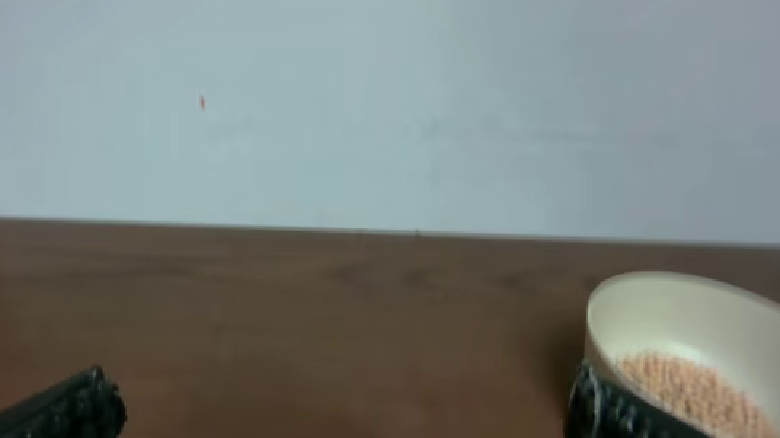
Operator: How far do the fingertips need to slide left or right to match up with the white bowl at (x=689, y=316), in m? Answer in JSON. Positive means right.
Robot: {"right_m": 0.275}
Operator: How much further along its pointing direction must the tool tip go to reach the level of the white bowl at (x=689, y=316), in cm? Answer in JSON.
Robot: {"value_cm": 24.0}
